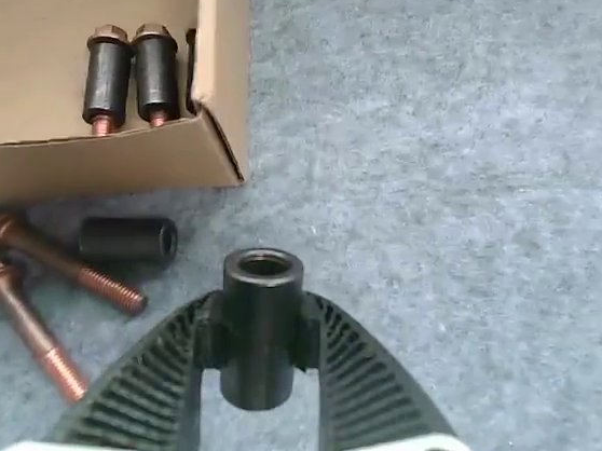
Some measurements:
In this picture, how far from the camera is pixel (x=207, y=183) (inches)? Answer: 8.1 inches.
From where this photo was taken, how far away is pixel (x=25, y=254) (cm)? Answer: 20.6 centimeters.
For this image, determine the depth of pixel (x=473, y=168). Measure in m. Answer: 0.207 meters.
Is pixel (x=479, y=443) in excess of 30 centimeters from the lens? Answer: No.
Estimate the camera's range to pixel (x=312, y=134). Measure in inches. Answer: 8.7 inches.
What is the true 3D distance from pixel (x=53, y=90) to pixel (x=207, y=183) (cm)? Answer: 9.8 centimeters.
